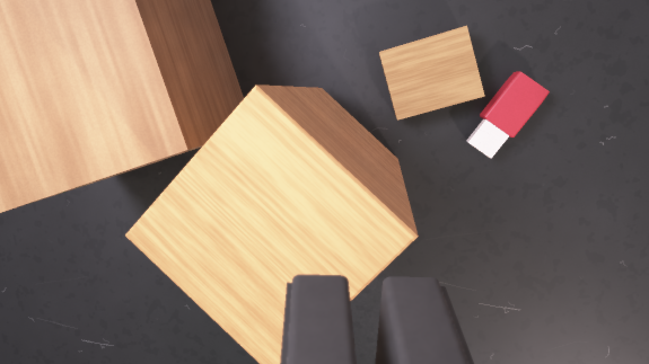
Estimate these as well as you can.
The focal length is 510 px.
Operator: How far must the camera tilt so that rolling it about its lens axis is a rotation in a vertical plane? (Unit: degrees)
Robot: 78
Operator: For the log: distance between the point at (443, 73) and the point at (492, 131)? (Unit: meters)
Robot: 0.04
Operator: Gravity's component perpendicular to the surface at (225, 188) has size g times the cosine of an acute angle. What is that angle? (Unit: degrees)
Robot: 0
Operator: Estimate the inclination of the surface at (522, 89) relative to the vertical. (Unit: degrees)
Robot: 89
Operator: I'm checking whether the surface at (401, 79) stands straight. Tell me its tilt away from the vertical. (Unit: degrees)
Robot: 90
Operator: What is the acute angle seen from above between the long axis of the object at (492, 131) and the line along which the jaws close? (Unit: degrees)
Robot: 56
